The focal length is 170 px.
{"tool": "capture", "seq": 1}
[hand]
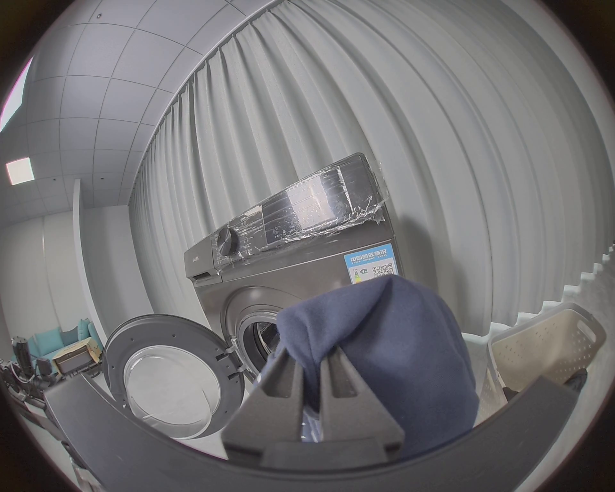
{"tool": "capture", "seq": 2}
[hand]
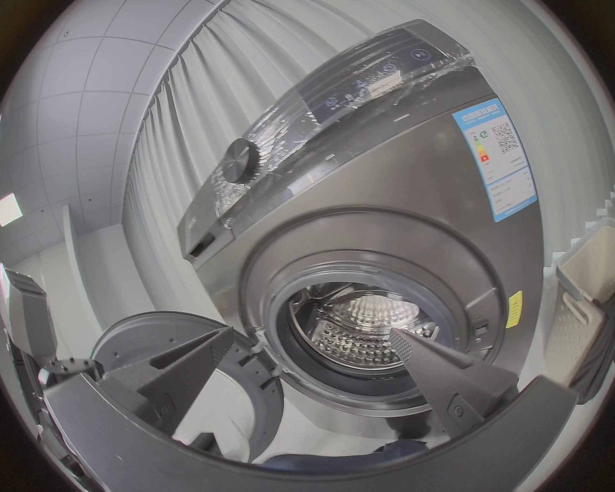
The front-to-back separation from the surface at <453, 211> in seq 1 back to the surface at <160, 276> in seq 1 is 138.4 centimeters.
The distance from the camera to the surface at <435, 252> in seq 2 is 14.6 centimeters.
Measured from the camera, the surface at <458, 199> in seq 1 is 53.8 centimeters away.
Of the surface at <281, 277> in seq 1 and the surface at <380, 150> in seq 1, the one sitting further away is the surface at <380, 150> in seq 1.
